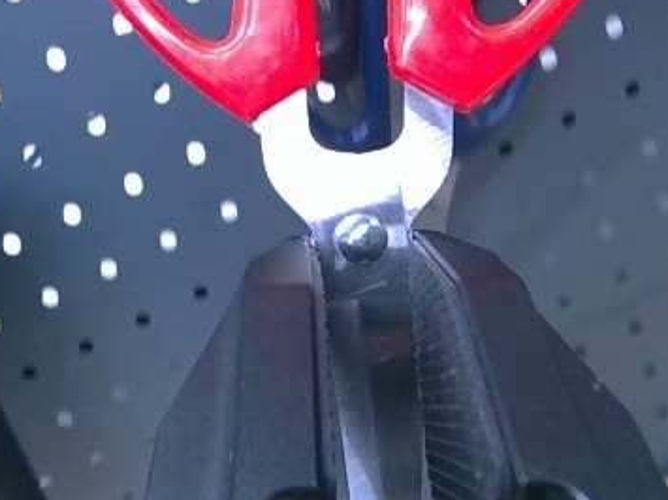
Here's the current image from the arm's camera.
Give the depth of the surface at x=369, y=235 relative to the camera. Report lengths in meters. Roughly is fine.
Answer:
0.10 meters.
dist the surface at x=578, y=341 to the surface at x=311, y=183? Report lengths in meters. Roughly is fine.
Answer:
0.26 meters.
How far is the surface at x=375, y=344 located from the surface at x=411, y=155? Report lengths in meters. Roughly is fine.
Answer:
0.03 meters.
I'd like the distance from the camera to the surface at x=375, y=344. Report lengths in meters. Roughly is fine.
Answer:
0.10 meters.
Would you say the surface at x=123, y=203 is behind the surface at x=318, y=408, depth-wise, from the camera's view? Write 1 for yes and 0 for no.
Answer:
1
For this image, determine the depth of the surface at x=578, y=341. Report lengths in meters. Roughly is fine.
Answer:
0.33 meters.
